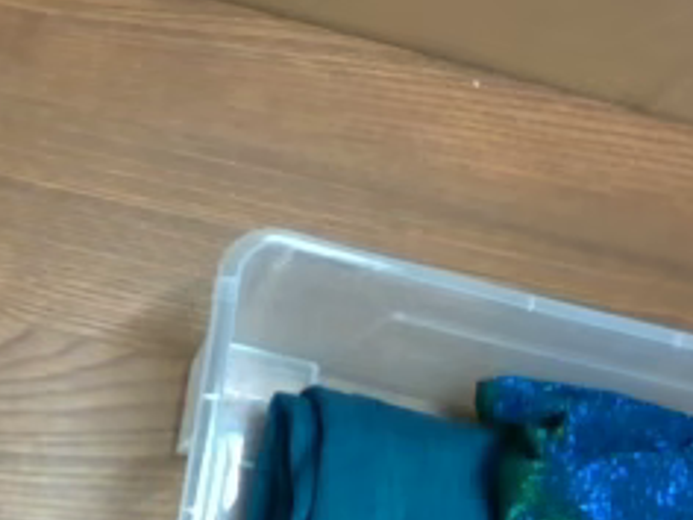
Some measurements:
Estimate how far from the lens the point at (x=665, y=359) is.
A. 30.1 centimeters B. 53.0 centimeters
B
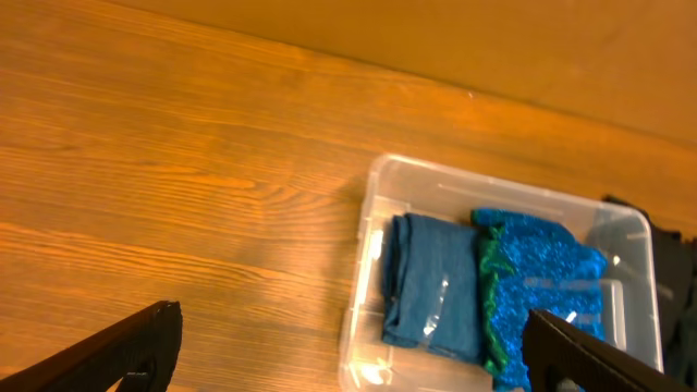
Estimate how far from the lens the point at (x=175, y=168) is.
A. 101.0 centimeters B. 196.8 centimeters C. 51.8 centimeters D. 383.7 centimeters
C
